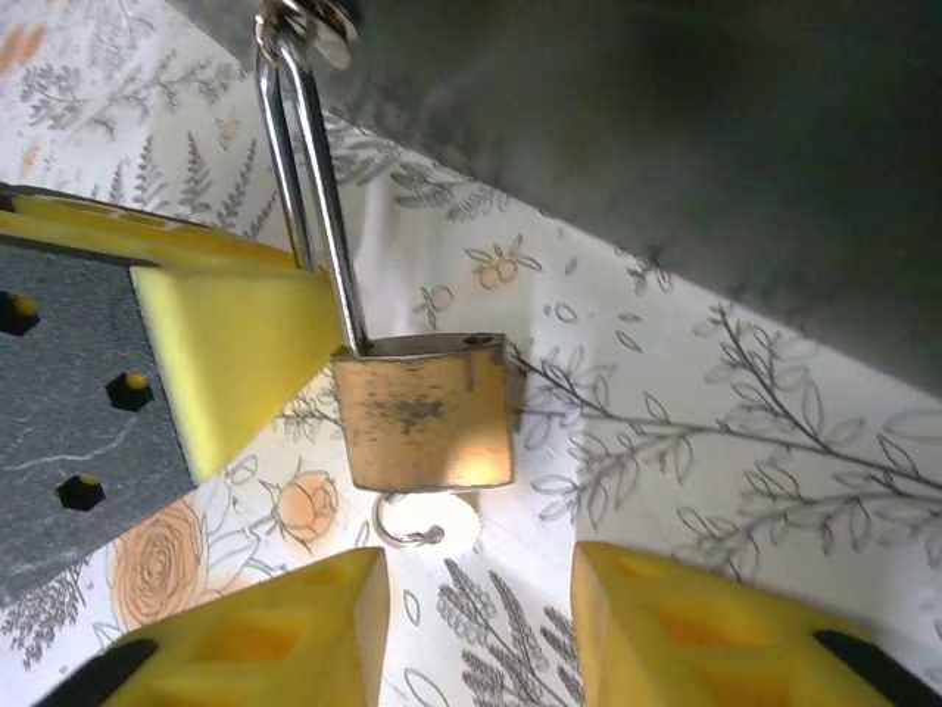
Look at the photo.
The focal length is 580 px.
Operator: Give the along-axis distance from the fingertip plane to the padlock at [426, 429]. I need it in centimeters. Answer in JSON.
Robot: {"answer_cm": 1.3}
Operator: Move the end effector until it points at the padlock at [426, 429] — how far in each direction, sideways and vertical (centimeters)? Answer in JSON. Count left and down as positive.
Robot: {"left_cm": 0.9, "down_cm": -1.9}
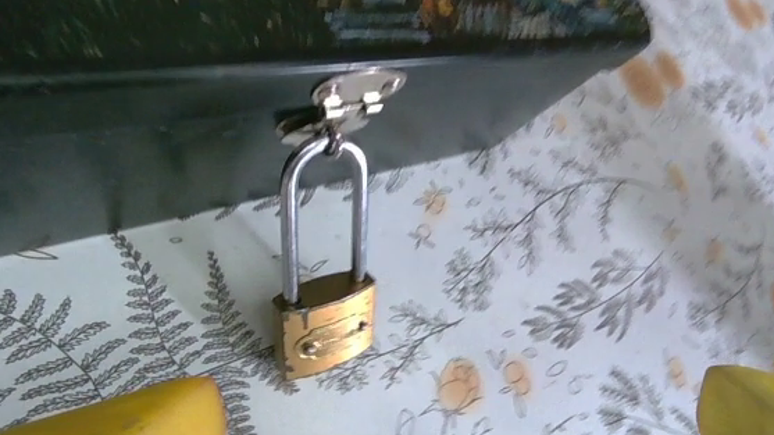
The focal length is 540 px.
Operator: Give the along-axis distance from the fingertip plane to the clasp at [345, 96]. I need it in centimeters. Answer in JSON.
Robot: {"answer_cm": 4.6}
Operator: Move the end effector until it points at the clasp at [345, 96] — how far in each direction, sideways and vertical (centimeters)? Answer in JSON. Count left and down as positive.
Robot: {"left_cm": 2.5, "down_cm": -4.1}
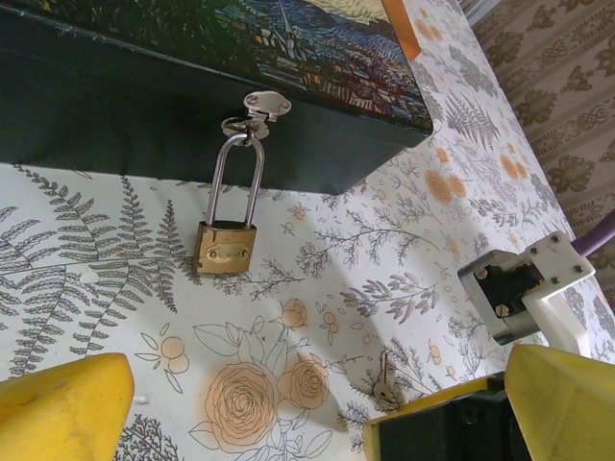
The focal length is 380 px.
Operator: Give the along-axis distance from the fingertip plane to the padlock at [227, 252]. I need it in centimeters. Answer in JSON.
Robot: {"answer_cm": 9.7}
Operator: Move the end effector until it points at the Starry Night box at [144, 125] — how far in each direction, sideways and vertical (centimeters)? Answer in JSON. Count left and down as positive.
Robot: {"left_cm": 7.4, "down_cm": -4.3}
